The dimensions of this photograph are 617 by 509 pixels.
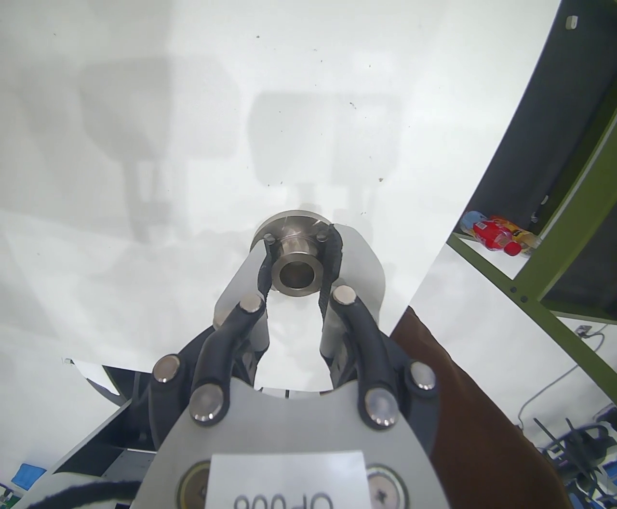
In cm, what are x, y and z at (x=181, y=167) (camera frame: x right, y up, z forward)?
(-6.2, 4.1, 11.7)

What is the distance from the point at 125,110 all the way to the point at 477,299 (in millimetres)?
1291

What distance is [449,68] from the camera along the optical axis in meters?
0.095

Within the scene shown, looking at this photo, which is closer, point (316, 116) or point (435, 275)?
point (316, 116)

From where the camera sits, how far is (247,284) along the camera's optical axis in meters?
0.096

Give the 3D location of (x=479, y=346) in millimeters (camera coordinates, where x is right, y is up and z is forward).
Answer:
(944, -521, 1163)

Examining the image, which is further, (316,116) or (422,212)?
(422,212)

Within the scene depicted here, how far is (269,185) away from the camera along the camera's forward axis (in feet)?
0.399

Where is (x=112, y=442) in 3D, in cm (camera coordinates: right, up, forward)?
(-48.6, -50.2, 54.7)

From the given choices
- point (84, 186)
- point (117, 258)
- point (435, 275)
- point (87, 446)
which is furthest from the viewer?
point (435, 275)

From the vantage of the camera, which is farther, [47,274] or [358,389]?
[47,274]

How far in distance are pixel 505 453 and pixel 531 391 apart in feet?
6.055

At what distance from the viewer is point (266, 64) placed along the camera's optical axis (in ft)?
0.313

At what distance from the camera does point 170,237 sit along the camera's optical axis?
13.7 centimetres

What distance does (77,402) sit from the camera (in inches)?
52.00

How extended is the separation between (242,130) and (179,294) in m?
0.116

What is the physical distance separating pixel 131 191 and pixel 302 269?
0.334 feet

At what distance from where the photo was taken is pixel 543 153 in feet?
1.828

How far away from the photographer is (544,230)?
0.646 m

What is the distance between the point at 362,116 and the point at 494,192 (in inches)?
27.65

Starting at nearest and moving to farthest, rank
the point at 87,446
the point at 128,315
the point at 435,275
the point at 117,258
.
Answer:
the point at 117,258, the point at 128,315, the point at 87,446, the point at 435,275

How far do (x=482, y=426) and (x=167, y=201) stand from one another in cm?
55.8

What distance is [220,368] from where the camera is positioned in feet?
0.211
